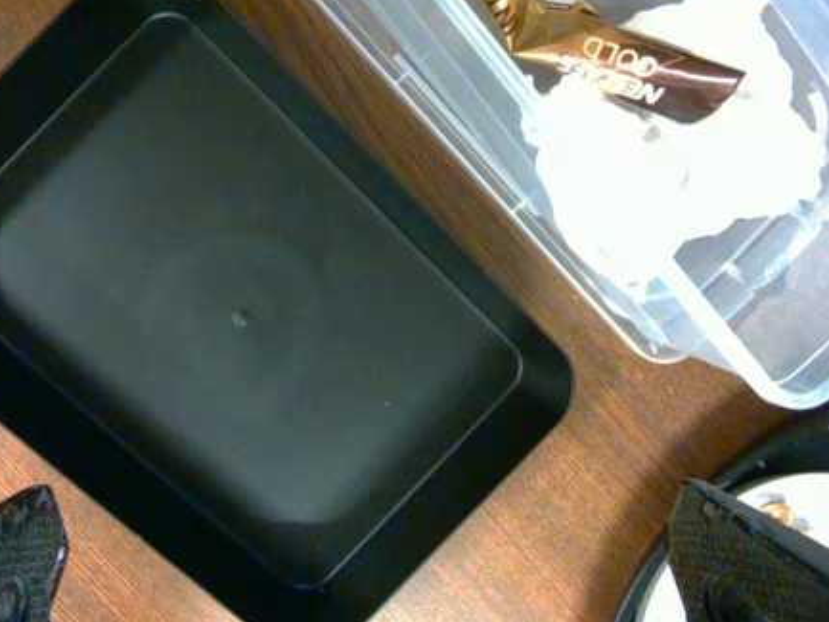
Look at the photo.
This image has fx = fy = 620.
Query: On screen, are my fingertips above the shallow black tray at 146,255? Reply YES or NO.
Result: NO
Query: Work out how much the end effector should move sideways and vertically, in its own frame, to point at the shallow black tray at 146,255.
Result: 105 mm left, 38 mm down
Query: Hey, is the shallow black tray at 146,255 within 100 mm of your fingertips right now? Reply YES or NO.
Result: NO
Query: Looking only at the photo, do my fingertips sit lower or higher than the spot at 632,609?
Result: higher
